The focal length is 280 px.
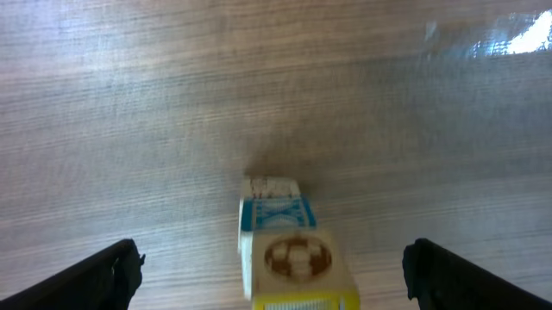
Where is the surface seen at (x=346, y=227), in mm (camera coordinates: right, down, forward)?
(44, 46, 178)

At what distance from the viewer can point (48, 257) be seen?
17.2 centimetres

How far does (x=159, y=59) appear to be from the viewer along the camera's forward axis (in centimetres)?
14.3

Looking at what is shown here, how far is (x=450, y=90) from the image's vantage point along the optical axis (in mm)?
156

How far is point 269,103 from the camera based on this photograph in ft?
0.500

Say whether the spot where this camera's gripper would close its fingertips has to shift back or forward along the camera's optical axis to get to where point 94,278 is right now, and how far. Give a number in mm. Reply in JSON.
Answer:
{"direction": "back", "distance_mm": 22}

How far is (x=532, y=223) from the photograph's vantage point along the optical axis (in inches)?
7.30

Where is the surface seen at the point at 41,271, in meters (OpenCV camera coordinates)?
(-0.149, 0.073, 0.175)

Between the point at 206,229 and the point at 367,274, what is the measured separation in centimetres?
11.2

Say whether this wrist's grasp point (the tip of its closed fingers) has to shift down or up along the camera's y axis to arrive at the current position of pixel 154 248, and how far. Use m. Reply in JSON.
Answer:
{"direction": "down", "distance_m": 0.024}

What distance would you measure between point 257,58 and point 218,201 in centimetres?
8.4

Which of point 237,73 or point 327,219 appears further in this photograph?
point 327,219

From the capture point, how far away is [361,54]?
0.485 feet

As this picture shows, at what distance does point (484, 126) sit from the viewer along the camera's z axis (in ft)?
0.536

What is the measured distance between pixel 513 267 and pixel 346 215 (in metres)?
0.132

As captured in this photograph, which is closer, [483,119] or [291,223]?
[291,223]

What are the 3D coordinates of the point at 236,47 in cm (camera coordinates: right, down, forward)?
(-2.1, -5.6, 14.4)

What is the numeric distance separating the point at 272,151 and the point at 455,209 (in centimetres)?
12.4

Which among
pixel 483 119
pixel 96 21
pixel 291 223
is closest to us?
pixel 291 223

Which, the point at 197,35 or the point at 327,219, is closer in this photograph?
the point at 197,35

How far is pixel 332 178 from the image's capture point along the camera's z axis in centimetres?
16.7

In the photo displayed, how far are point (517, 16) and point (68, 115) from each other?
24.4 centimetres

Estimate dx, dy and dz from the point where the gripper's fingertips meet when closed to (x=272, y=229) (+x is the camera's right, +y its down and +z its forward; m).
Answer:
(-0.001, -0.005, 0.014)

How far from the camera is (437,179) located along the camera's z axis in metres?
0.172

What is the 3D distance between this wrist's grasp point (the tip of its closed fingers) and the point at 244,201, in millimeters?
45

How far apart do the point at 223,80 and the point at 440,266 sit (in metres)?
0.124

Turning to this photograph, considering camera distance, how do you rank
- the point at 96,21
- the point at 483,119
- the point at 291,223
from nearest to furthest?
the point at 291,223 → the point at 96,21 → the point at 483,119
